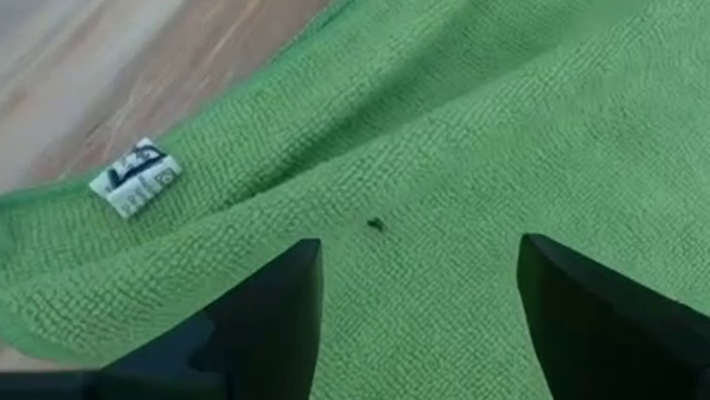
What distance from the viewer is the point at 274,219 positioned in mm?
152

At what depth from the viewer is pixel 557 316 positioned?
0.089m

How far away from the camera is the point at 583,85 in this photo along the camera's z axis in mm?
175

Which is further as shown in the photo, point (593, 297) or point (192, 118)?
point (192, 118)

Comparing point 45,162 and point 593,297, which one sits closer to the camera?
point 593,297

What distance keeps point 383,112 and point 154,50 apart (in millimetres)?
74

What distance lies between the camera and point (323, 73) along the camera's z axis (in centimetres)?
17.1

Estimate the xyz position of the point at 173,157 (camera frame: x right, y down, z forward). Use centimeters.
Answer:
(-5.1, -1.2, 15.8)

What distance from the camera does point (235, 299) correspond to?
0.079 meters

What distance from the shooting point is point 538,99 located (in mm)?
169

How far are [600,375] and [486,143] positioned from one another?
0.099 meters

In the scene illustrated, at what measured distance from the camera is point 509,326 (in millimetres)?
164

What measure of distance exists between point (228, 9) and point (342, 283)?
9.3 cm

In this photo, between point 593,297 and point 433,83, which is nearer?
point 593,297

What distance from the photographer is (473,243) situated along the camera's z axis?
6.55 inches

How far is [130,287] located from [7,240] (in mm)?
39

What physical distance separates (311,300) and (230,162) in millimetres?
79

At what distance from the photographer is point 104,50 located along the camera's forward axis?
0.559 feet

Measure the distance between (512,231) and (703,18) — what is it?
10.5cm

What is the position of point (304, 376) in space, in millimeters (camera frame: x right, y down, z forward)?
(-8, 28, 89)

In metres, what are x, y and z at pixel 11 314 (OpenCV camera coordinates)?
(-0.086, 0.029, 0.143)
